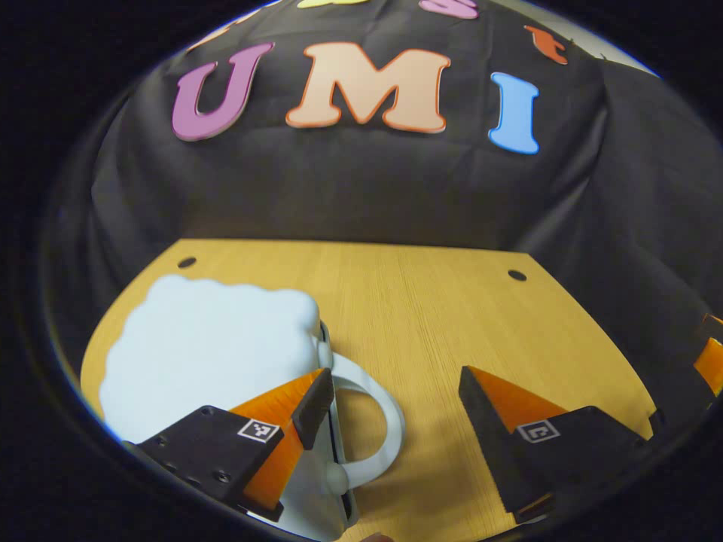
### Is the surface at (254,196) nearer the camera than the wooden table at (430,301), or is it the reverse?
the wooden table at (430,301)

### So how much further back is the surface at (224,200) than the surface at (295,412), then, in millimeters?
451mm

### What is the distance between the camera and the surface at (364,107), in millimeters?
403mm

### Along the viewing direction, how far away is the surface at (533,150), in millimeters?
455mm

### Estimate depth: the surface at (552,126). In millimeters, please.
397mm

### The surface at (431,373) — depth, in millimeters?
309mm

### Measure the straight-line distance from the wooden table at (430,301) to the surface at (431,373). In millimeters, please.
178mm

